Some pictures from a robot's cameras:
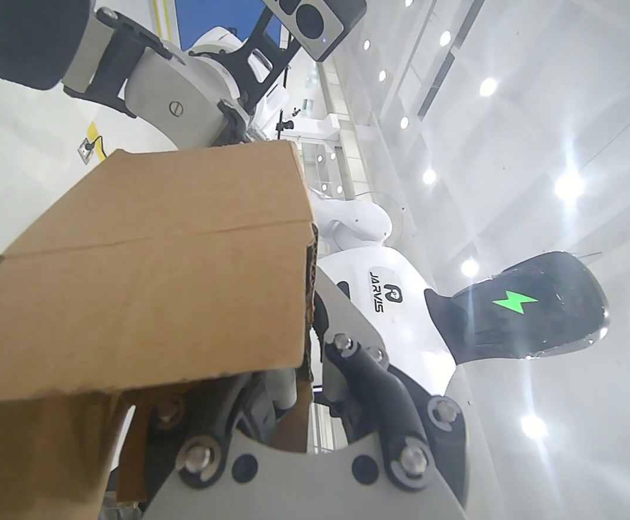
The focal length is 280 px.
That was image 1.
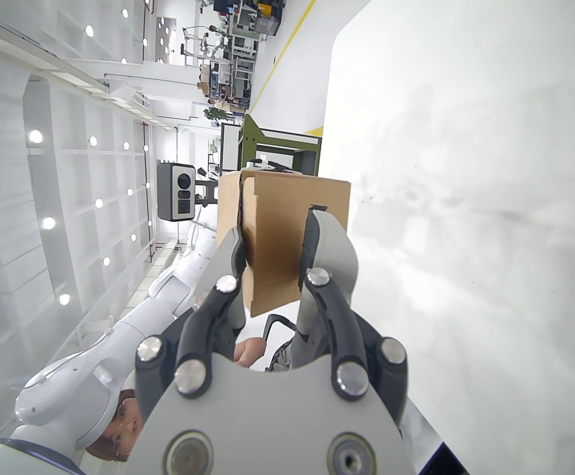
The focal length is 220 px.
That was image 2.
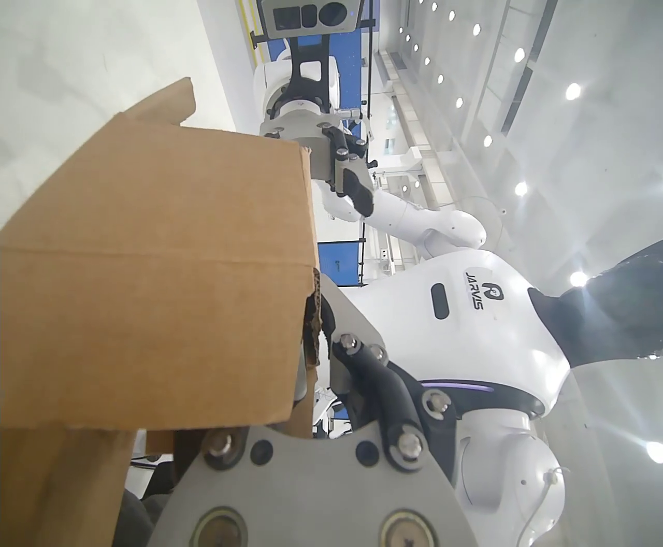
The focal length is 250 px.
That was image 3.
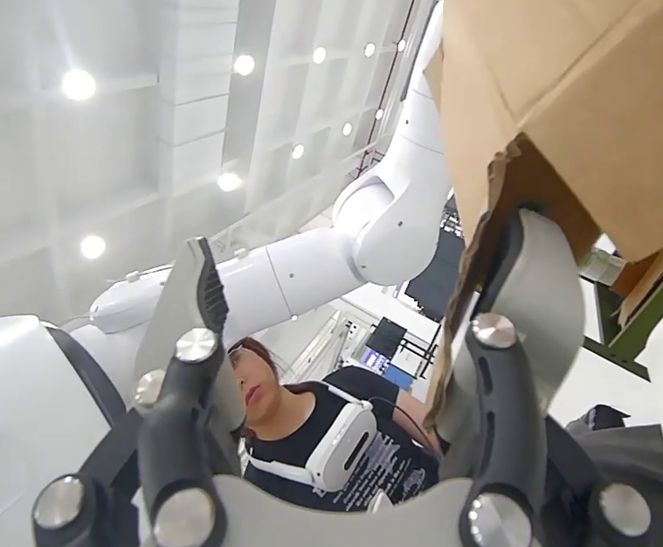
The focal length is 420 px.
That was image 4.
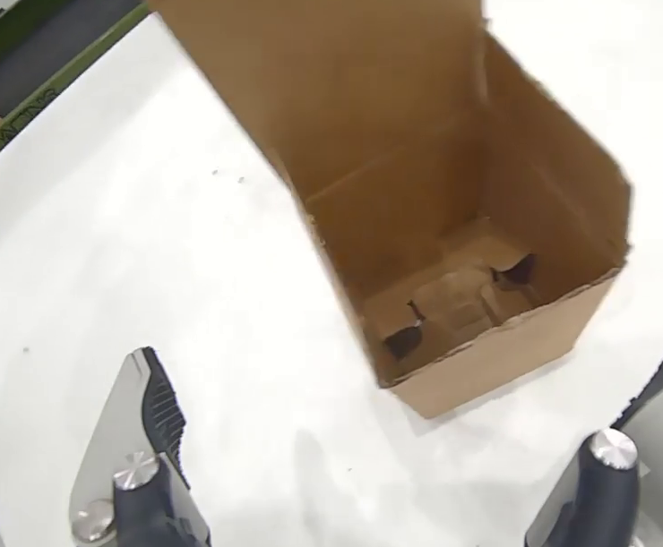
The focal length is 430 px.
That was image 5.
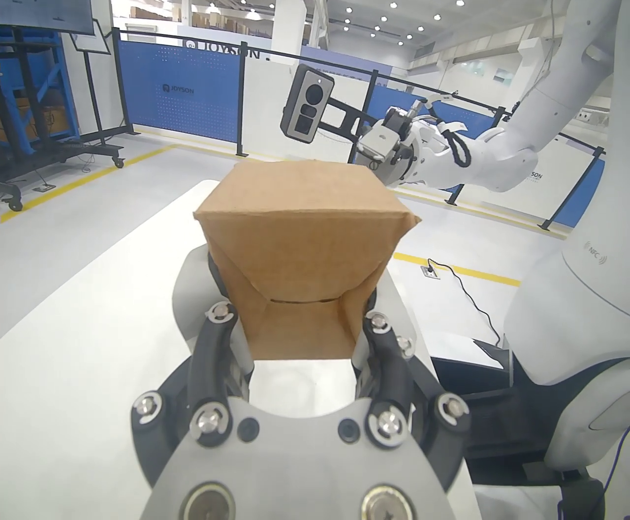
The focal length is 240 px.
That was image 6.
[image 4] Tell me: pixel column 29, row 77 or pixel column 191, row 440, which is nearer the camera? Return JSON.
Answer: {"answer": "pixel column 191, row 440"}
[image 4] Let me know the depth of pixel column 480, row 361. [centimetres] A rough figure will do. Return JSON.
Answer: {"answer_cm": 9}
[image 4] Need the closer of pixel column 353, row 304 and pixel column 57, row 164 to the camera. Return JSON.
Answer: {"answer": "pixel column 57, row 164"}
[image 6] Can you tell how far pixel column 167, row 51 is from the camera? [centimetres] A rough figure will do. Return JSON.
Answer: {"answer_cm": 248}
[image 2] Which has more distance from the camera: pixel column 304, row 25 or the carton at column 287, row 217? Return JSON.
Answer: {"answer": "pixel column 304, row 25"}
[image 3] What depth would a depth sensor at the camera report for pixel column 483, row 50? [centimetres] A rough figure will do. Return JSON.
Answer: {"answer_cm": 416}
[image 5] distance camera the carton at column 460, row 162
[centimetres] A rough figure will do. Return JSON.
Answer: {"answer_cm": 18}
